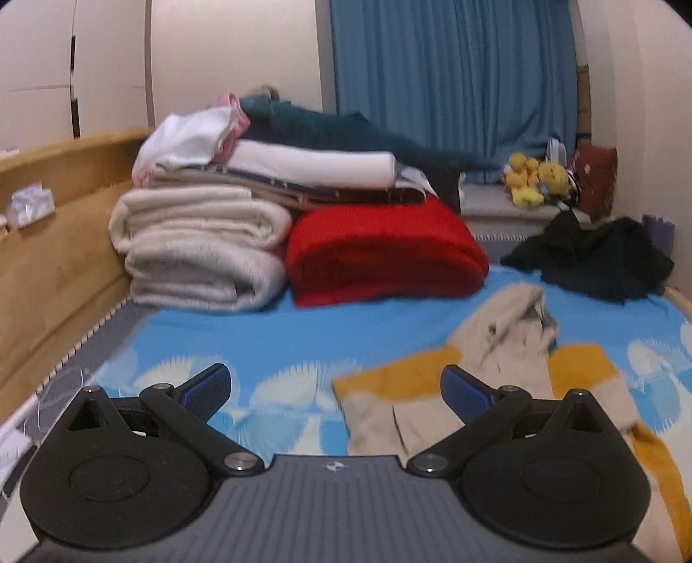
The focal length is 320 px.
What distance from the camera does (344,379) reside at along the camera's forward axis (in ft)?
2.011

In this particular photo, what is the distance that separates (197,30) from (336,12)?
92.4cm

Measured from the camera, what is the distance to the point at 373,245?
81.0 cm

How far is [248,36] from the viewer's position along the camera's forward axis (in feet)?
3.321

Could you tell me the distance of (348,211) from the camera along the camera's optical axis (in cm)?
86.4

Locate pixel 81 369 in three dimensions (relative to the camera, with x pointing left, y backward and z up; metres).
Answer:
(0.705, -0.657, -0.216)

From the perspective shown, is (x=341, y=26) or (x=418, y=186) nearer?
(x=418, y=186)

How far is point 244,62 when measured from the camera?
1.069m

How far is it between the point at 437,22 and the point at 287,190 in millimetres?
1692

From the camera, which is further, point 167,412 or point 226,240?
point 226,240

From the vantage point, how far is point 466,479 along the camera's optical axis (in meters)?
0.053

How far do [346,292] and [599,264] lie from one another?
89.3 centimetres

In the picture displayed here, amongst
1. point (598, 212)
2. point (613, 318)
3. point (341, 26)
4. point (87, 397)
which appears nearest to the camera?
point (87, 397)

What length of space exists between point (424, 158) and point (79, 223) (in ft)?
3.636

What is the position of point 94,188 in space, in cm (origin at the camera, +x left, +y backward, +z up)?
(83.7, -82.9, 34.7)

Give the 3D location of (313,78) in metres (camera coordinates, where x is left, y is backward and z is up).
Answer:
(0.107, -1.110, 0.862)

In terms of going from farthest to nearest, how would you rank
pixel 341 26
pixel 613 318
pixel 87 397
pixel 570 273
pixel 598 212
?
1. pixel 341 26
2. pixel 598 212
3. pixel 570 273
4. pixel 613 318
5. pixel 87 397

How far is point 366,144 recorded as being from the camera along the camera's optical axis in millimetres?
908

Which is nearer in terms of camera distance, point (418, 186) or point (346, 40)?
point (418, 186)

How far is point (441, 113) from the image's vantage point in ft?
5.693

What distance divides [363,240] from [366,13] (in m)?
1.692

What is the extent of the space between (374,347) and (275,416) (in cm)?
28.1

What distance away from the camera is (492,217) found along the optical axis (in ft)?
4.276
